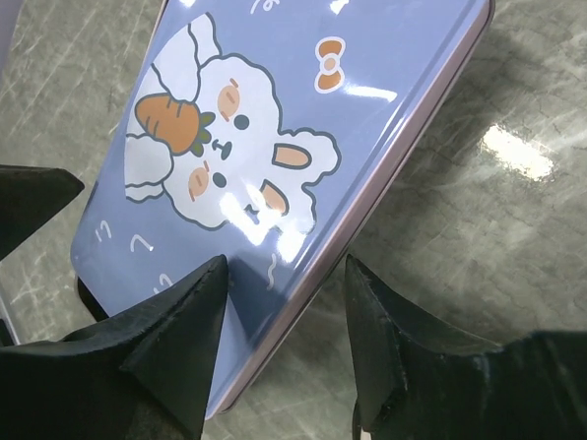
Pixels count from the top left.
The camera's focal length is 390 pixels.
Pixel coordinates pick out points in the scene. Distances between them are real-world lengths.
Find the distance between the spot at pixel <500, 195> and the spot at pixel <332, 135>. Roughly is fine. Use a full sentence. Taking depth into account, the spot at pixel <500, 195> and the spot at pixel <332, 135> are 0.07 m apart.
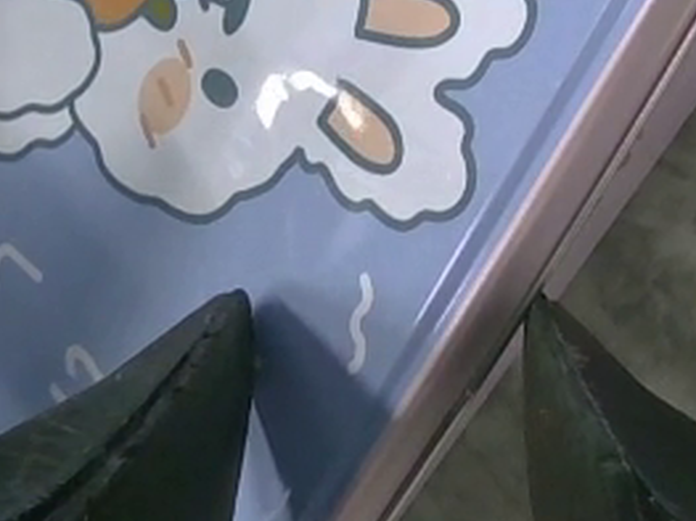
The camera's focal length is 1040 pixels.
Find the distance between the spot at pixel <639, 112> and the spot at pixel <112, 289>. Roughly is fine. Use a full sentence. Taking depth into account, the spot at pixel <639, 112> and the spot at pixel <112, 289> are 0.09 m apart.
